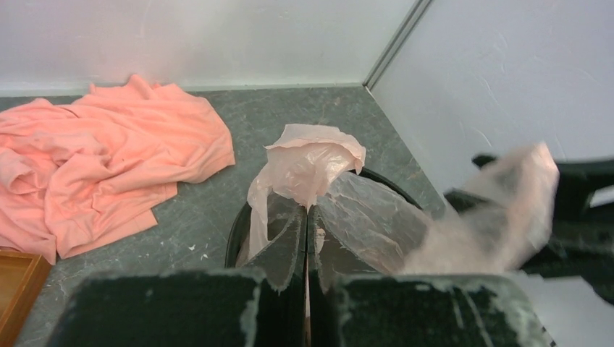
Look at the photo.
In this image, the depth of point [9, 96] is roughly 20.9 inches.
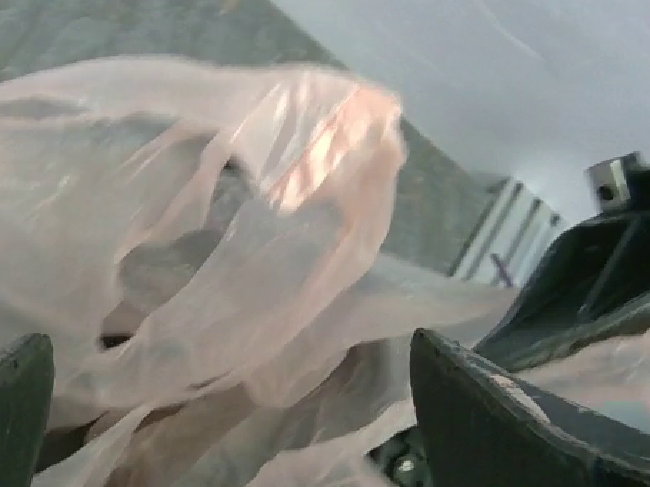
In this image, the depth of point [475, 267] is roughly 27.8 inches.
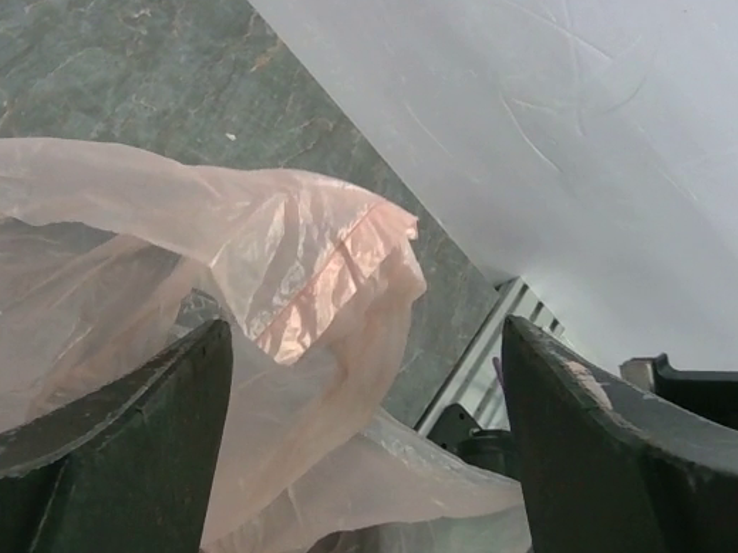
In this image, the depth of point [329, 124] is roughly 26.7 inches.
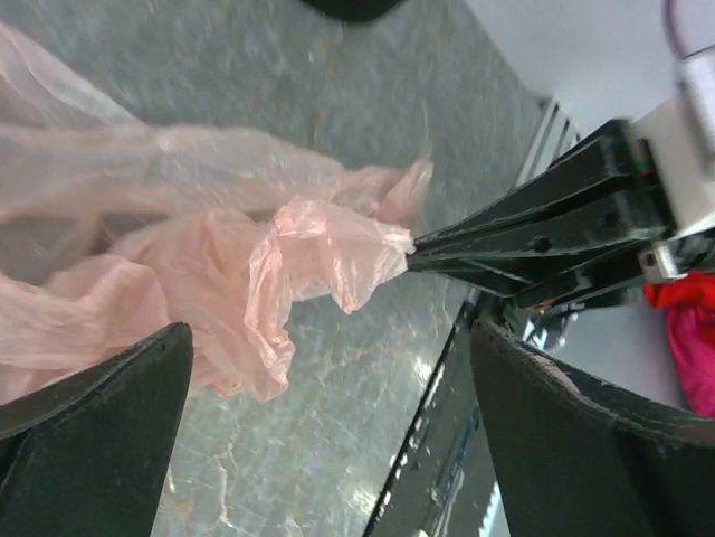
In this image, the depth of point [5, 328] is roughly 7.3 inches.
